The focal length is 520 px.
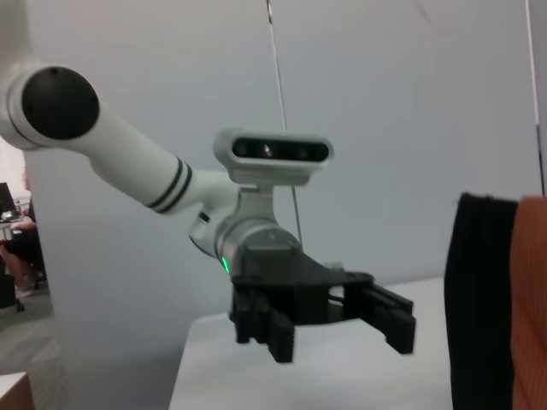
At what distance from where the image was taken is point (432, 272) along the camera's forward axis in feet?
2.76

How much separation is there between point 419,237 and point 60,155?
1.869 feet

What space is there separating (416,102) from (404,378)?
459 mm

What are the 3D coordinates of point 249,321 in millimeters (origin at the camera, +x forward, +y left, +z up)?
(330, 19, -73)

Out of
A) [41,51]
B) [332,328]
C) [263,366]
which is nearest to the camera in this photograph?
[263,366]

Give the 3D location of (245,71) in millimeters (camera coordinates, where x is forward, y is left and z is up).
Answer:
(792, 52, 207)

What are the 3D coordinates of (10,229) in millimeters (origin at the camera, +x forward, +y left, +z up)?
(3474, 1787, -151)

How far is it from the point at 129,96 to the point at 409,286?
1.711 feet

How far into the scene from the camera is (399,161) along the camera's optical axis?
0.82 m

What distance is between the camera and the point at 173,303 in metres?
0.81

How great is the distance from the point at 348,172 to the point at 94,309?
44.9 cm

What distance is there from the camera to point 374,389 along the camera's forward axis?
496 mm

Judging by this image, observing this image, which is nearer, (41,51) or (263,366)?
(263,366)

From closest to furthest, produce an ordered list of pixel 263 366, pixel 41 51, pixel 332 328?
pixel 263 366 → pixel 332 328 → pixel 41 51

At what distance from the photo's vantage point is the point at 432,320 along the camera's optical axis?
2.128ft

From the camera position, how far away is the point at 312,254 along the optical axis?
0.83 meters

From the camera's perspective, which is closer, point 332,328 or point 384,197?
point 332,328

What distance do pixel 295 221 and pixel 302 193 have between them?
4.6 centimetres

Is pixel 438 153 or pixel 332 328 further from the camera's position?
pixel 438 153

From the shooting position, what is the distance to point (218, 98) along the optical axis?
0.79m

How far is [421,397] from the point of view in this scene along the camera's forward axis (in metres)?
0.47

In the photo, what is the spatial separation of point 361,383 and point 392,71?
494mm

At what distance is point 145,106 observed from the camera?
78.7 centimetres
